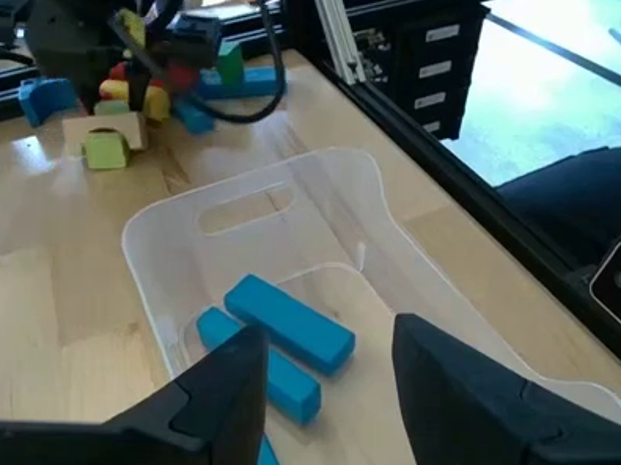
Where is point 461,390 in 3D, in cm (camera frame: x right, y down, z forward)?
(2.2, 2.3, 7.4)

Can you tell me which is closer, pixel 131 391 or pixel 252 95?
pixel 131 391

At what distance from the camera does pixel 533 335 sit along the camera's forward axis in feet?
0.96

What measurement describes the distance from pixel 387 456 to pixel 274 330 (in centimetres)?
8.4

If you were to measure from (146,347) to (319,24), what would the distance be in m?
0.39

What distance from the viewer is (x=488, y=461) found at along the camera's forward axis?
68 millimetres

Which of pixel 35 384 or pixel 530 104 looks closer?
pixel 35 384

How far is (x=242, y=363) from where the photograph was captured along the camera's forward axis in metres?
0.08

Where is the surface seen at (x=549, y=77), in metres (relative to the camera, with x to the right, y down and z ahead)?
(0.888, -0.578, 2.001)

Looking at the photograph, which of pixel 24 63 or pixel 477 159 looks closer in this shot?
pixel 24 63

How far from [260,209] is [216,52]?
12.4cm

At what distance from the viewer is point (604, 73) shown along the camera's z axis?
201.7 cm

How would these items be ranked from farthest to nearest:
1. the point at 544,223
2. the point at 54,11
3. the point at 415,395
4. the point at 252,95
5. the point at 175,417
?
1. the point at 544,223
2. the point at 252,95
3. the point at 54,11
4. the point at 415,395
5. the point at 175,417

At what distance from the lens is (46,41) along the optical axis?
1.091 feet

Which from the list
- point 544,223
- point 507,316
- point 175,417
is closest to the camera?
point 175,417

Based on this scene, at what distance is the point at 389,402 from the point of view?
26.2 centimetres

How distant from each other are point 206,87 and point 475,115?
1.53 m

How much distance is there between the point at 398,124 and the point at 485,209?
122 millimetres

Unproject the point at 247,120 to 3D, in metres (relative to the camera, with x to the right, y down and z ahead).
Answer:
(-0.057, -0.099, 0.453)

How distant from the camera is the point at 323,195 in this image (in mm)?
342

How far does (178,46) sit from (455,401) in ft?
1.18

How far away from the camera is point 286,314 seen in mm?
280

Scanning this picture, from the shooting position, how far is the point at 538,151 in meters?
1.66
